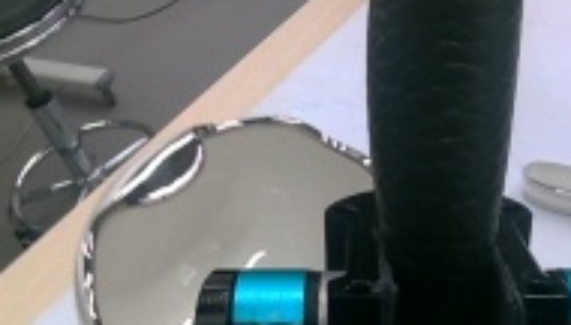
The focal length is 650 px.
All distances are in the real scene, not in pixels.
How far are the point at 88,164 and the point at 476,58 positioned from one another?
4.255ft

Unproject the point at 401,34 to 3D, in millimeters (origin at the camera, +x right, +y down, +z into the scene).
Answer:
(15, -16, 85)

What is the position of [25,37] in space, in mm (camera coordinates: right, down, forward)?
(-366, -174, 1008)

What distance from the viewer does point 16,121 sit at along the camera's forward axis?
1.802m

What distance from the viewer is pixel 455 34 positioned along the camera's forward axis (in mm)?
83

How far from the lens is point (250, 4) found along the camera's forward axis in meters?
1.984

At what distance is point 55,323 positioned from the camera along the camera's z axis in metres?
0.374

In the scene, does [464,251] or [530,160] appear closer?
[464,251]

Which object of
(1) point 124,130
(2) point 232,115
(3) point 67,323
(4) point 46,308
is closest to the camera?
(3) point 67,323

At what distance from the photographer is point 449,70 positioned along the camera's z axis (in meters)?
0.084

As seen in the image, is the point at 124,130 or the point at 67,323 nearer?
the point at 67,323

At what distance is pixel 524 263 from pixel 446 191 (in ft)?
0.049

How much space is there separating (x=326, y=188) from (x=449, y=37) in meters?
0.219

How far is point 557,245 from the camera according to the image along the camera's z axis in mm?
327

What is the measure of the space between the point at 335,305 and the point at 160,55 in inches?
73.02

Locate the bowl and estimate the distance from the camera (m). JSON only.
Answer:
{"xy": [223, 200], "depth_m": 0.318}

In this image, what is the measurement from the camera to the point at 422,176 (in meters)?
0.087

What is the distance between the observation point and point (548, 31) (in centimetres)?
47.1
